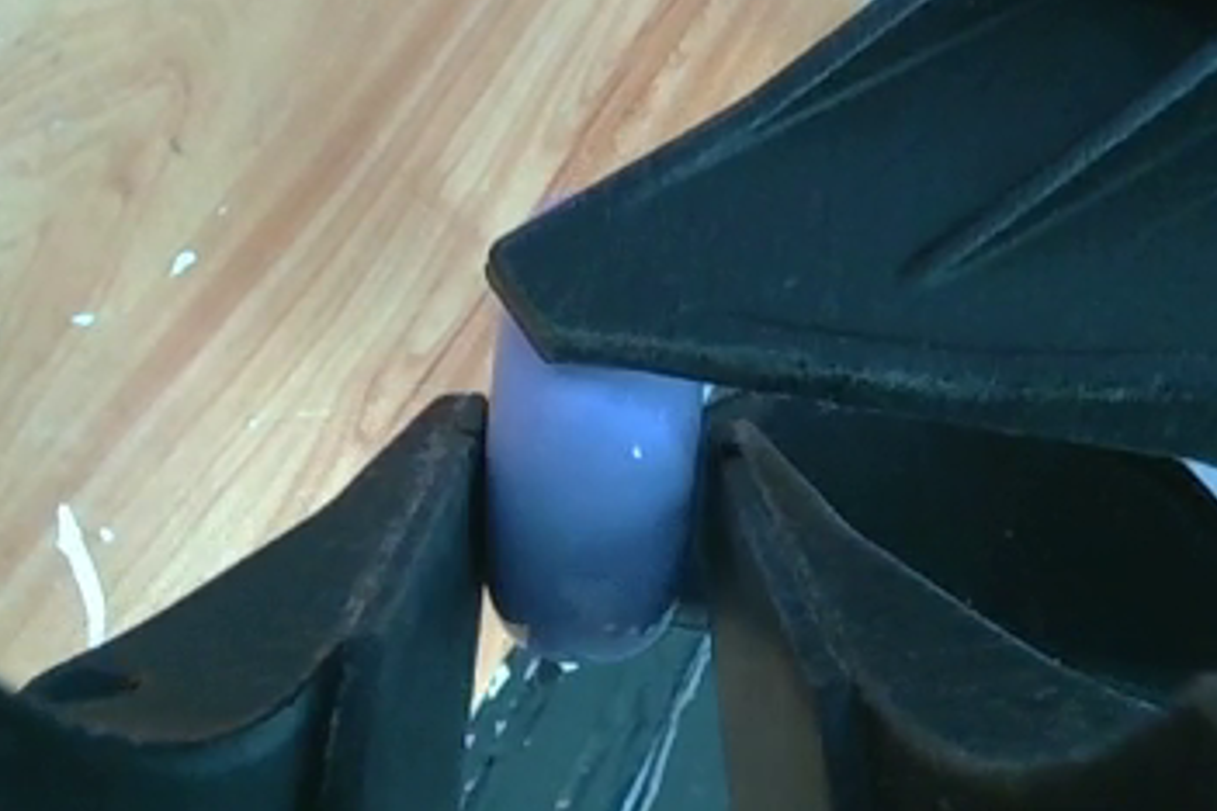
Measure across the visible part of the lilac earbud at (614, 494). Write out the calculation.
Actual size ~ 1.9 cm
Edges: (486, 483), (690, 502)
Apparent size = sqrt((690 - 486)**2 + (502 - 483)**2) = 205 px
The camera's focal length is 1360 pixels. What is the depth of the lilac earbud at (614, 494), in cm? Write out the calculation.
Distance from the camera = focal length * actual size / apparent size = 1360 * 1.9 / 205 = 12.6 cm
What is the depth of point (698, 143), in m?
0.125
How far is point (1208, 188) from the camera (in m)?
0.120
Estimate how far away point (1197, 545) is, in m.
0.164
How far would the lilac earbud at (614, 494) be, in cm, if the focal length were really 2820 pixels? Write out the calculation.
Distance from the camera = focal length * actual size / apparent size = 2820 * 1.9 / 205 = 26.1 cm
